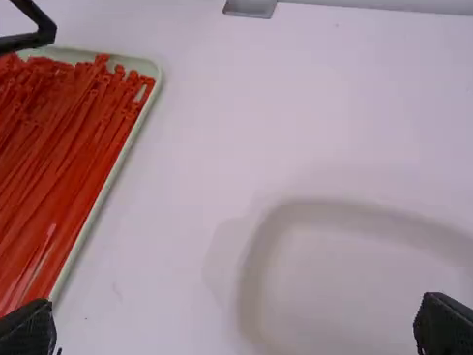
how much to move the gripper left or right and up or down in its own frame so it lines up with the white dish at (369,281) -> right 10.6 cm; down 13.2 cm
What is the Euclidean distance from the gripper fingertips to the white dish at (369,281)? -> roughly 23.6 cm
